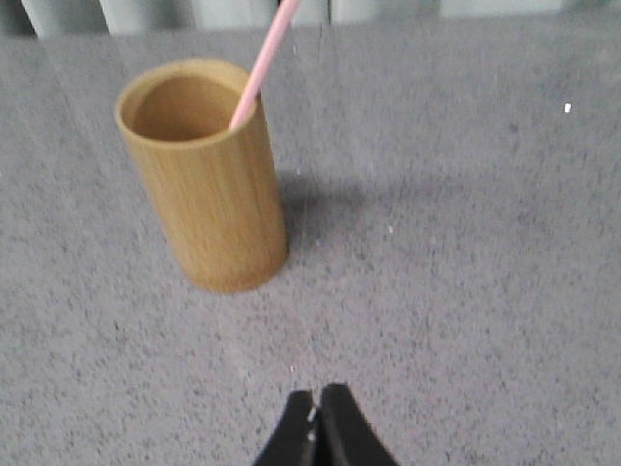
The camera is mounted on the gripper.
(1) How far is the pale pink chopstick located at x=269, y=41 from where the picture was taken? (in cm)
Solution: 29.1cm
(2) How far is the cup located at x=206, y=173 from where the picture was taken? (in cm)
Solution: 31.1cm
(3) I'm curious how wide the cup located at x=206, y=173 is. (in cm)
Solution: 7.3cm
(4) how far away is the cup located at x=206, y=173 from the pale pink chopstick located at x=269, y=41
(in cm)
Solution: 7.4cm
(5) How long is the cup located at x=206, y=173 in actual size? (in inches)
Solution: 5.7in
